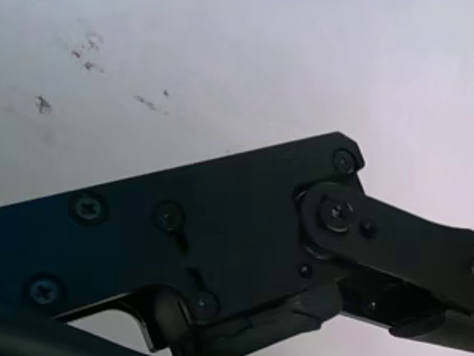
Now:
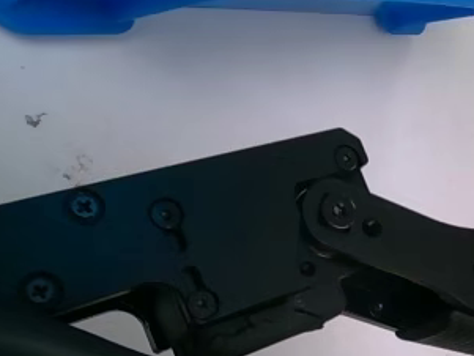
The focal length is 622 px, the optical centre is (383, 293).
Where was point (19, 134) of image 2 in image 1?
[26, 7]
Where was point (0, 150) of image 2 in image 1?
[7, 20]
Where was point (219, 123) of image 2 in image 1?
[238, 12]
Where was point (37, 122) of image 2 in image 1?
out of view
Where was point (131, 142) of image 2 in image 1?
[144, 24]
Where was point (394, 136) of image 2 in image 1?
[425, 42]
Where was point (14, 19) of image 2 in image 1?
out of view
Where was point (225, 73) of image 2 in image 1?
out of view
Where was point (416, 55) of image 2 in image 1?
out of view
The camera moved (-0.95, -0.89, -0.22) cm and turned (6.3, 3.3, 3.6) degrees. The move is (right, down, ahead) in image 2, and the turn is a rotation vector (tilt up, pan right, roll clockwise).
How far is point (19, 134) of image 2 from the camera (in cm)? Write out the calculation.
Same point in image 1: (26, 7)
Lens distortion: too large to triangulate
Estimated depth ≈ 16.7 cm
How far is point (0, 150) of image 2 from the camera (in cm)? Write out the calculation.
Same point in image 1: (7, 20)
Lens distortion: small
Corrected for the turn = (7, 20) rotated by (-6.3, -3.3, -3.6) degrees = (-42, 114)
Parallax in x = -42 - 0 = -42 px
Pixels from centre = -42 - 383 = -425 px
Depth = (focal length × move right - pixels from centre × move ahead) / parallax = (622 × (-0.95) - (-425) × (-0.22)) / (-42) = (-590.9 - 93.5) / (-42) = -684.4 / (-42) = 16.3 cm
